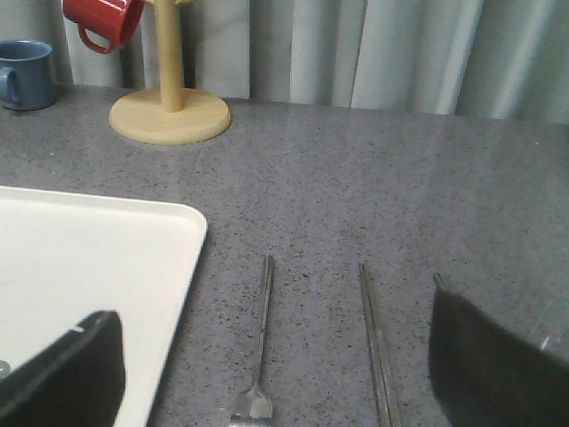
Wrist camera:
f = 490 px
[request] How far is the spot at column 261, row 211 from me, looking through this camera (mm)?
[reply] 473mm.
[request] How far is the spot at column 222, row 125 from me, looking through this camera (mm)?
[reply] 603mm.
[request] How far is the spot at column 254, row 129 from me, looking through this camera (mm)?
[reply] 617mm.
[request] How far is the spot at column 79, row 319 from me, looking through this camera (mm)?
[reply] 344mm.
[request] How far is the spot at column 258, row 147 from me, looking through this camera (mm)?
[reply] 579mm.
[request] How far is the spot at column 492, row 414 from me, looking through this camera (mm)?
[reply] 90mm.
